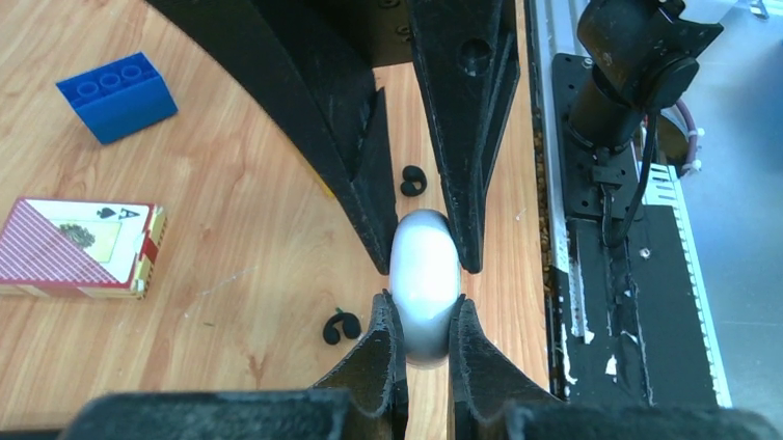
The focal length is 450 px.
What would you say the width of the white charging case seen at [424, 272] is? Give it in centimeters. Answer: 2.2
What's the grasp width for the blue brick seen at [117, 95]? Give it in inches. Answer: 2.5
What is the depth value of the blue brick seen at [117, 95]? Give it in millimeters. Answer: 331
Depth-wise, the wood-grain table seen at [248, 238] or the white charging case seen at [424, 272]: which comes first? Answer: white charging case
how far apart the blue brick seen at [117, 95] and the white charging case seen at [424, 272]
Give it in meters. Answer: 0.328
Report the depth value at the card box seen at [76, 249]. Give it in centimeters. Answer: 29.6
